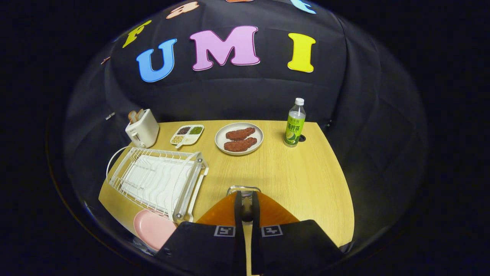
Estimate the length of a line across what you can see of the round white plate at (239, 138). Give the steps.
Physical span ≈ 19.7 cm
Opposite edges: (214, 138), (263, 138)
Span in the image = 263 - 214 = 49 px
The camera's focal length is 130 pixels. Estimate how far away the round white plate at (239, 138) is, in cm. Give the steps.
Depth = focal length * physical span / span in the image = 130 * 19.7 / 49 = 52.3 cm
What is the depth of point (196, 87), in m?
0.587
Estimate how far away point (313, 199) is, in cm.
29.5
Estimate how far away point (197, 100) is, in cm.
64.6
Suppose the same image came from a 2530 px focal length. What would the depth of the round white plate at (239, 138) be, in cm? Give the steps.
Depth = focal length * physical span / span in the image = 2530 * 19.7 / 49 = 1017.2 cm
